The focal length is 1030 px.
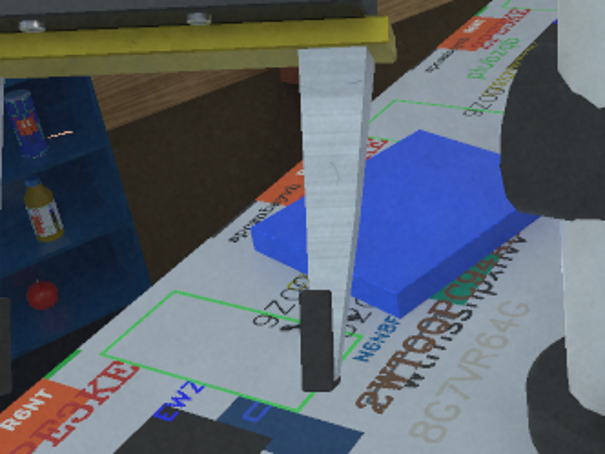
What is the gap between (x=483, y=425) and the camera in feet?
1.937

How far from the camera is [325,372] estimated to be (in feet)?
0.704

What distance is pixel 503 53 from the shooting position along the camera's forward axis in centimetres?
105.9

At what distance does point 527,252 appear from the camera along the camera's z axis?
735mm

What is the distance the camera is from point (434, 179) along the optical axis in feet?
2.647

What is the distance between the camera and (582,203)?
0.461 metres

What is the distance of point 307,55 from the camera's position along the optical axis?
0.212m

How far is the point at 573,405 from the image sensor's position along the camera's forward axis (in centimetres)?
54.0

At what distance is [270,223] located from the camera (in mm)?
791
